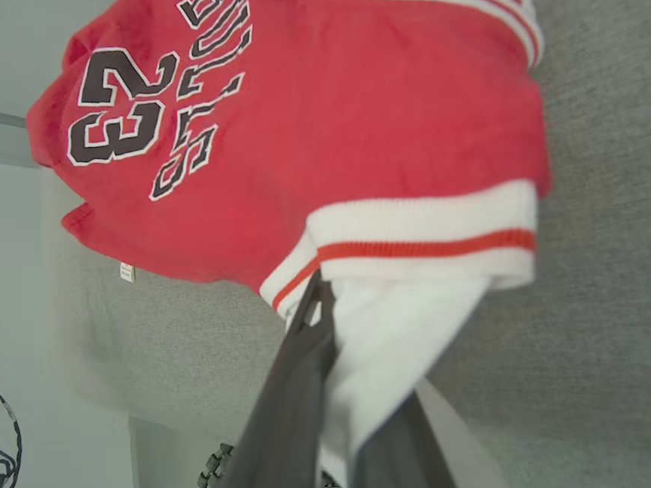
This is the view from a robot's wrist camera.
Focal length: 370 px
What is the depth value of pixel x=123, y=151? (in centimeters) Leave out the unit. 23.3
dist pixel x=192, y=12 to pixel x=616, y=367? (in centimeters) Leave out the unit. 29.5
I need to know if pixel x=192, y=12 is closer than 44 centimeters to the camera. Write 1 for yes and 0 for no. 1
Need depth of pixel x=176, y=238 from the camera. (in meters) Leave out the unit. 0.203
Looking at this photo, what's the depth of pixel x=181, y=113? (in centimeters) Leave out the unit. 21.6
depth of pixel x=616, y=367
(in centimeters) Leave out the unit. 11.7
